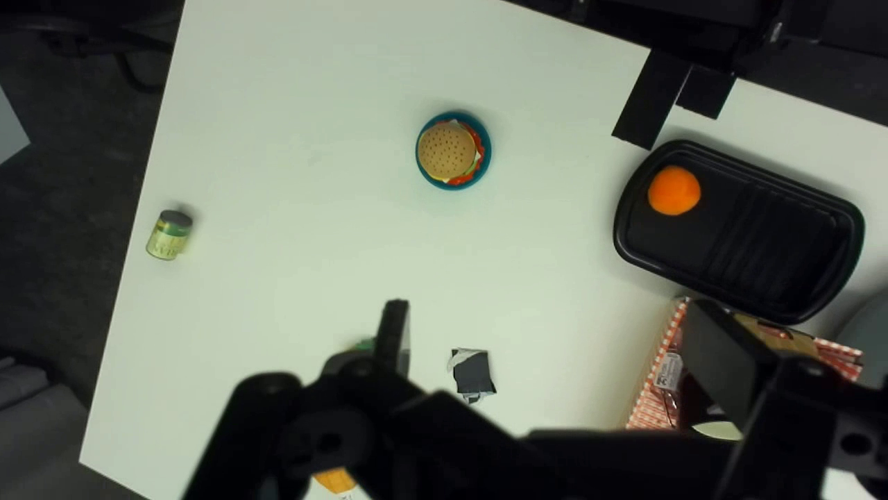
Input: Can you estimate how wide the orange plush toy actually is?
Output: 5.6 centimeters
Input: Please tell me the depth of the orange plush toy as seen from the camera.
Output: 57.2 centimeters
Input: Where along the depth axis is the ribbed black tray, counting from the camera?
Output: 60.2 centimeters
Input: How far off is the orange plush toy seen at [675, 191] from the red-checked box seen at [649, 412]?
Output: 28.1 centimeters
